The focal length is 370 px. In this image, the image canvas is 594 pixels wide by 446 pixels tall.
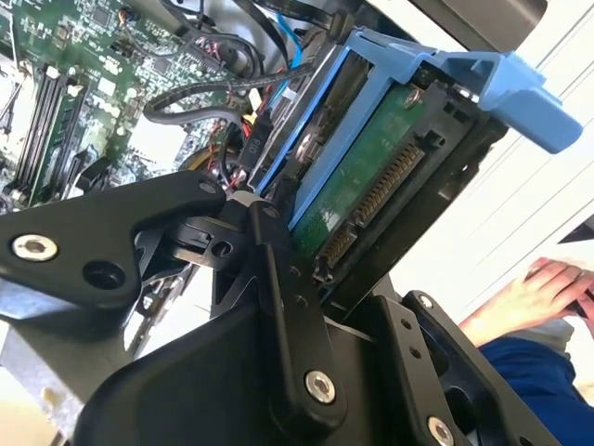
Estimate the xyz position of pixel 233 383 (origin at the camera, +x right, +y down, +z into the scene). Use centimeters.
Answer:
(-1.1, 2.9, 6.6)

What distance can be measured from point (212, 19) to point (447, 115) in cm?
28.6

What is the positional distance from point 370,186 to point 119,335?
7.3cm

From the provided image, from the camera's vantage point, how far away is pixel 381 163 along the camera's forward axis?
103 millimetres

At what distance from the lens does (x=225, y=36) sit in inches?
11.98

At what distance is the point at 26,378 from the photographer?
6.2 cm

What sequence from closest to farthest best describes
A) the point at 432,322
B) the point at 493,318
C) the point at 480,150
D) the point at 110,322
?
1. the point at 110,322
2. the point at 480,150
3. the point at 432,322
4. the point at 493,318

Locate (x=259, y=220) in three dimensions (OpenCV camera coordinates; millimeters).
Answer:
(-11, 0, 114)

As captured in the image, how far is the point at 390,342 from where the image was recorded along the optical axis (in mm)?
92

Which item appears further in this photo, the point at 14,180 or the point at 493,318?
the point at 493,318

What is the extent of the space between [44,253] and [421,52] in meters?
0.103

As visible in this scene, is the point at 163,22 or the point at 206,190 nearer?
the point at 206,190

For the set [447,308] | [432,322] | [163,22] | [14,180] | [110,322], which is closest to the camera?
[110,322]

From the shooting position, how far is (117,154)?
369 mm

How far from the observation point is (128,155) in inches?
14.50

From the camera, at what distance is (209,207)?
109mm

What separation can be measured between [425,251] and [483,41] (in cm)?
29.4

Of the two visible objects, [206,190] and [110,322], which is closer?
[110,322]

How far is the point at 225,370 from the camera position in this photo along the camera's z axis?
0.067 meters

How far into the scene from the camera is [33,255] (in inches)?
2.51

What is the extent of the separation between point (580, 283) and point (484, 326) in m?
0.147

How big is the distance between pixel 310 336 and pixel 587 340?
39.92 inches

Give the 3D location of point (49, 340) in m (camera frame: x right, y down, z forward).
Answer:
(-0.043, 0.021, 0.063)
